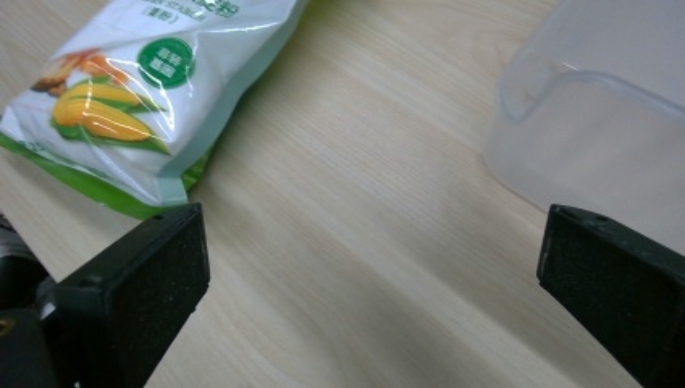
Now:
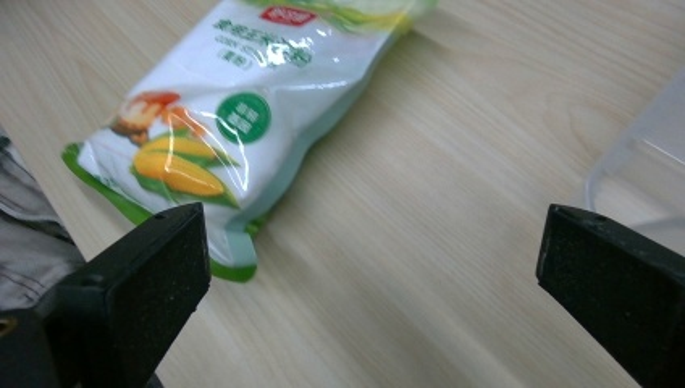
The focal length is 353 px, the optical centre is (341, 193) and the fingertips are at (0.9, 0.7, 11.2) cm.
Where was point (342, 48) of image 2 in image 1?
out of view
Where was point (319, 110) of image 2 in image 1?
[246, 53]
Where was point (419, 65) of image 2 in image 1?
[350, 16]
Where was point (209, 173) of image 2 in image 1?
[133, 118]
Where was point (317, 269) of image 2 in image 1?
[259, 215]
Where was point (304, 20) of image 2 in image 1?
out of view
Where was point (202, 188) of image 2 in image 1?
[127, 133]
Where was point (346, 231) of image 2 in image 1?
[286, 176]
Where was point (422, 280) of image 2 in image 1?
[363, 214]
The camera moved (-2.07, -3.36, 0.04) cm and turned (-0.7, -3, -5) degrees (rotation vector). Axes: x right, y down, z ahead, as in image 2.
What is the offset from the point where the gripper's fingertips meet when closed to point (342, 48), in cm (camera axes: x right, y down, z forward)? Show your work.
Same point in image 1: out of view, so can't triangulate
Depth by eye ≈ 18.7 cm
Right of the camera = (x − centre x) × depth / focal length = (342 − 341) × 18.7 / 353 = 0.1 cm
Down from the camera = (y − centre y) × depth / focal length = (48 − 193) × 18.7 / 353 = -7.7 cm
Offset = (right, down, depth) − fingertips = (0.1, -7.7, 18.7) − (0.9, 0.7, 11.2) = (-0.8, -8.4, 7.5) cm
Between the fingers? no
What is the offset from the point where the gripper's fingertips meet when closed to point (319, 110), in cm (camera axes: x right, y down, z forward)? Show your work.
Same point in image 1: (246, 53)
Lens distortion: small
Without the rotation = (246, 53) rotated by (0.7, 3, 5) degrees = (278, 43)
Disparity in y = 43 − 110 = -67 px
Pixels from centre = 43 − 193 = -150 px
Depth = (focal length × move down − pixels from centre × move ahead) / disparity = (353 × (-3.36) − (-150) × 0.04) / (-67) = (-1186.08 − (-6)) / (-67) = -1180.08 / (-67) = 17.6 cm
Right of the camera = (x − centre x) × depth / focal length = (319 − 341) × 17.6 / 353 = -1.1 cm
Down from the camera = (y − centre y) × depth / focal length = (110 − 193) × 17.6 / 353 = -4.1 cm
Offset = (right, down, depth) − fingertips = (-1.1, -4.1, 17.6) − (0.9, 0.7, 11.2) = (-2.0, -4.8, 6.4) cm
Between the fingers? no
